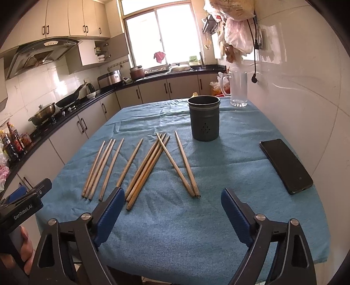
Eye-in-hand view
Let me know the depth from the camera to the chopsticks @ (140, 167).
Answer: 29.0 centimeters
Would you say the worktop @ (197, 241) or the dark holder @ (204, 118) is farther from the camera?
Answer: the dark holder
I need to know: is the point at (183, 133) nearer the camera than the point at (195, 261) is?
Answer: no
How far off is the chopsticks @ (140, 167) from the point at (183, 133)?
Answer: 16.6 centimeters
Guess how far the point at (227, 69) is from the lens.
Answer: 111.0 centimeters
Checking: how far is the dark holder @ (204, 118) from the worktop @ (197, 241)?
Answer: 25.0 centimeters
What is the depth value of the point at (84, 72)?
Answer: 148.4 centimeters
